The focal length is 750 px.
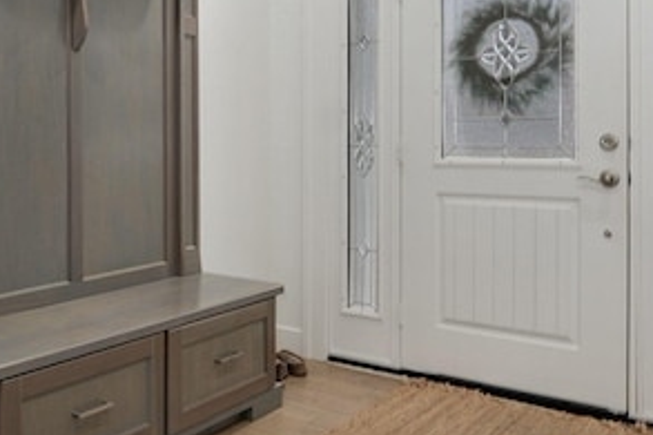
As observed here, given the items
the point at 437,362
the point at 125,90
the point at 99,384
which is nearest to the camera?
the point at 99,384

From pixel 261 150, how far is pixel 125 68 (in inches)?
42.8

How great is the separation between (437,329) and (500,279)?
377 millimetres

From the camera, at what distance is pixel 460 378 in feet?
12.1

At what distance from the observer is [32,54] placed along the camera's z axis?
2.59m

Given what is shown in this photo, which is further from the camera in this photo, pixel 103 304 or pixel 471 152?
pixel 471 152

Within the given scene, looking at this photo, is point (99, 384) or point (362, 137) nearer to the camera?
point (99, 384)

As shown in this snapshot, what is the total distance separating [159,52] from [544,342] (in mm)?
2062

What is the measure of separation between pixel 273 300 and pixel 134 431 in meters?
0.90

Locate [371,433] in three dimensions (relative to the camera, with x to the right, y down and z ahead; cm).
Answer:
(15, 81, 306)

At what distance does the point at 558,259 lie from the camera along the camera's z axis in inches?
135

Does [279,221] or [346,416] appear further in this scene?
[279,221]

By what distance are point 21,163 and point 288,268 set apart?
70.1 inches

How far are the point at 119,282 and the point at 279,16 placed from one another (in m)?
1.72

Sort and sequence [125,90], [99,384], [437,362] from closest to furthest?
[99,384] → [125,90] → [437,362]

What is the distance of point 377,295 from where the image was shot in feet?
12.7

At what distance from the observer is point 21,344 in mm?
2236

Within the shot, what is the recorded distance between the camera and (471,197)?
11.8ft

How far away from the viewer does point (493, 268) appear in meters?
3.57

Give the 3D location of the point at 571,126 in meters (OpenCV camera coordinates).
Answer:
(0.99, -0.39, 3.35)

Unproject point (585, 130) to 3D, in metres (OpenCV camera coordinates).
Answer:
(1.03, -0.37, 3.32)

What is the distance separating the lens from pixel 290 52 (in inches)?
154

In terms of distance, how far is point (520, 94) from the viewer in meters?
3.43
